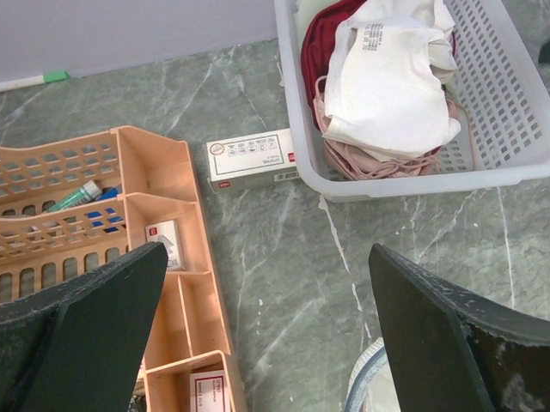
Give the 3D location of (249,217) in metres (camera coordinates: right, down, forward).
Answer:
(-0.029, 0.014, 0.437)

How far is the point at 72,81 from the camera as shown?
1.755 ft

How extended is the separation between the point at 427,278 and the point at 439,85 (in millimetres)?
375

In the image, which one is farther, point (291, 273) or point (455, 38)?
point (455, 38)

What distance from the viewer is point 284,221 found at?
43.2 cm

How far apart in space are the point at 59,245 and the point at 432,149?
423 millimetres

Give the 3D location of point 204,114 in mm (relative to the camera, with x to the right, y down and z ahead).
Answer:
(-95, -124, 503)

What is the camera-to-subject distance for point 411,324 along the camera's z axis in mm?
101

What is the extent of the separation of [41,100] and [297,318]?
1.513 feet

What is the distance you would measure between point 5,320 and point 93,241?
1.239ft

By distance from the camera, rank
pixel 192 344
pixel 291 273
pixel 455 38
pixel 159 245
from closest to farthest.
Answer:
pixel 159 245 < pixel 192 344 < pixel 291 273 < pixel 455 38

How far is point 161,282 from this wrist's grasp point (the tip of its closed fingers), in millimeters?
43

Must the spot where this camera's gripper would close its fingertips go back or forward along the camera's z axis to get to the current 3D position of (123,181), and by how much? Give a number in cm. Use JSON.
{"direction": "forward", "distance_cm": 21.0}

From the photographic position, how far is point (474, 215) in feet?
1.406

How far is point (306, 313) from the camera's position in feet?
1.270

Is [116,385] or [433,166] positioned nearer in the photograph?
[116,385]

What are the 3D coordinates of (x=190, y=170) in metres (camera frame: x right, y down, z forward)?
(-0.101, -0.043, 0.447)

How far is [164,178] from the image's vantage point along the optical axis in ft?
1.488

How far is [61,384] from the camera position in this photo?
3.15 inches

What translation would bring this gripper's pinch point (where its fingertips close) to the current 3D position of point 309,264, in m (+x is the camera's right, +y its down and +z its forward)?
(0.042, 0.047, 0.261)

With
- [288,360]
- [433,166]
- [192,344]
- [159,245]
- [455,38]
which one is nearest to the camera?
[159,245]

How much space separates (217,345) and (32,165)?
0.951 ft

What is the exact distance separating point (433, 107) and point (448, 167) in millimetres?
81

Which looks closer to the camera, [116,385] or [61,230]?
[116,385]

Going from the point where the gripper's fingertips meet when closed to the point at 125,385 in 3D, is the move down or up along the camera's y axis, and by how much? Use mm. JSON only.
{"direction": "down", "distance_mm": 36}

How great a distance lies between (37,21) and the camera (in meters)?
0.469

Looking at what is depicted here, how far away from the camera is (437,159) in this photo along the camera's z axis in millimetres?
450
